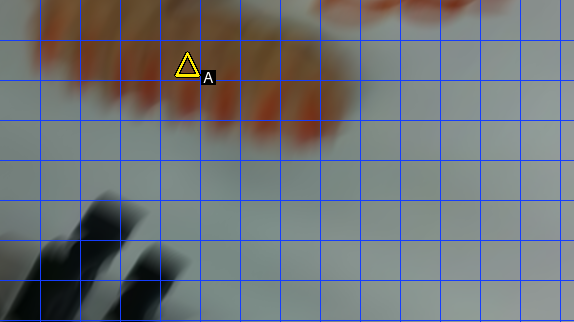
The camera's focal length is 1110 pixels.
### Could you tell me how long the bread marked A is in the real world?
5.4 inches or so.

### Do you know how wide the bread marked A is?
My estimate is 2.0 inches.

